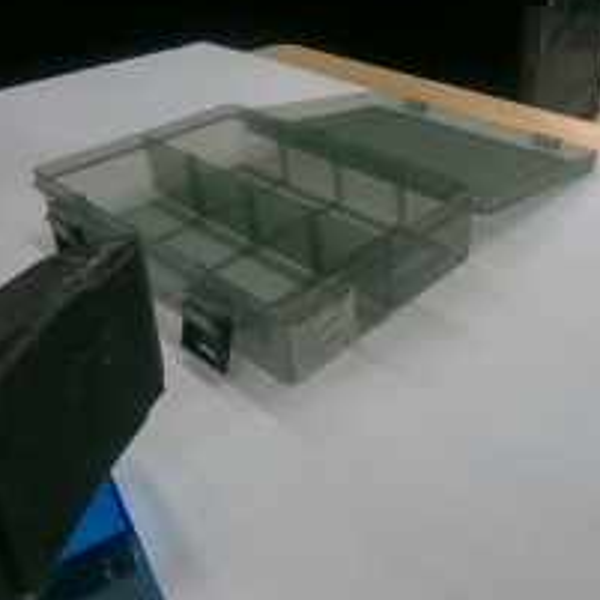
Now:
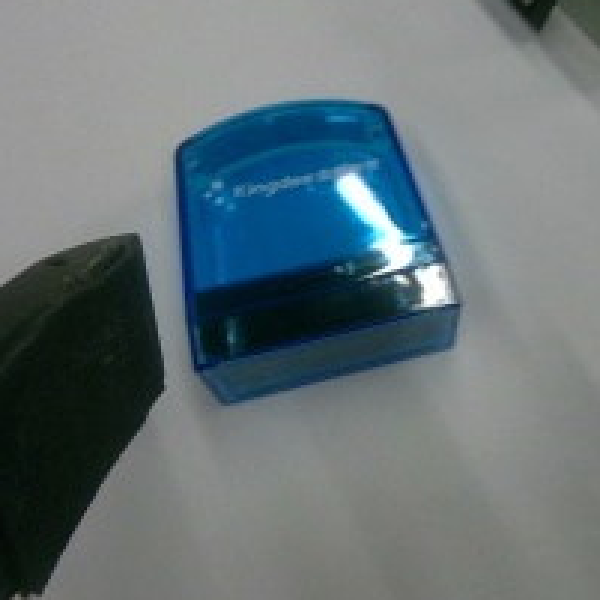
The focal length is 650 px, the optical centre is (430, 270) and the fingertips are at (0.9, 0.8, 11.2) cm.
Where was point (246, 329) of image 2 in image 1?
out of view
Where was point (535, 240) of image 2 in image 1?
[225, 511]
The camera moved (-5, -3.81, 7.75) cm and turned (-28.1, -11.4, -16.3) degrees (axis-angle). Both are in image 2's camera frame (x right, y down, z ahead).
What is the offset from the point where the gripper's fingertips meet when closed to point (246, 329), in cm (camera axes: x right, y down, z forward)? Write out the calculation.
Match in image 1: out of view, so can't triangulate
Depth by eye ≈ 11.9 cm
Right of the camera = (x − centre x) × depth / focal length = (246 − 430) × 11.9 / 650 = -3.4 cm
Down from the camera = (y − centre y) × depth / focal length = (329 − 270) × 11.9 / 650 = 1.1 cm
Offset = (right, down, depth) − fingertips = (-3.4, 1.1, 11.9) − (0.9, 0.8, 11.2) = (-4.3, 0.3, 0.7) cm
Between the fingers? maybe
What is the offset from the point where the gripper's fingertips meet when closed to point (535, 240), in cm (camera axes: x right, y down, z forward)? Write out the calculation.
Match in image 1: (225, 511)
Lens distortion: small
With the camera's turn undone = (225, 511) rotated by (28.1, 11.4, 16.3) degrees = (356, 138)
Parallax in x = 356 − 535 = -179 px
Pixels from centre = 356 − 430 = -74 px
Depth = (focal length × move right − pixels from centre × move ahead) / parallax = (650 × (-5) − (-74) × 7.75) / (-179) = (-3250 − (-573.5)) / (-179) = -2676.5 / (-179) = 15.0 cm
Right of the camera = (x − centre x) × depth / focal length = (535 − 430) × 15.0 / 650 = 2.4 cm
Down from the camera = (y − centre y) × depth / focal length = (240 − 270) × 15.0 / 650 = -0.7 cm
Offset = (right, down, depth) − fingertips = (2.4, -0.7, 15.0) − (0.9, 0.8, 11.2) = (1.5, -1.5, 3.8) cm
Between the fingers? no
